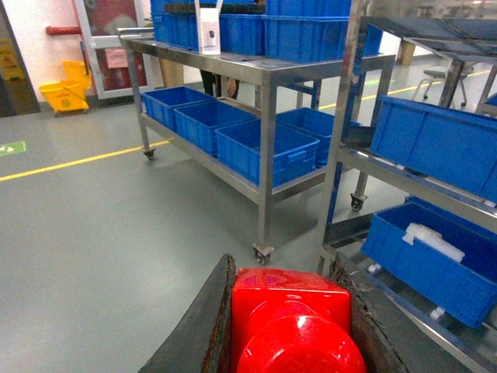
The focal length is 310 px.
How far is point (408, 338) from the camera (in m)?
0.07
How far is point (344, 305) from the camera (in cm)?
8.1
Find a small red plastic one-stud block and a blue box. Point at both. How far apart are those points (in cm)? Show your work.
Small red plastic one-stud block: pixel (290, 324), depth ≈ 7.0 cm
Blue box: pixel (447, 144), depth ≈ 80.5 cm
Offset across the image ≈ 52.2 cm
Depth offset = 80.5 - 7.0 = 73.5 cm
Distance = √(offset across the image² + depth offset²) = √(52.2² + 73.5²) = 90.2 cm
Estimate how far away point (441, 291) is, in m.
0.99
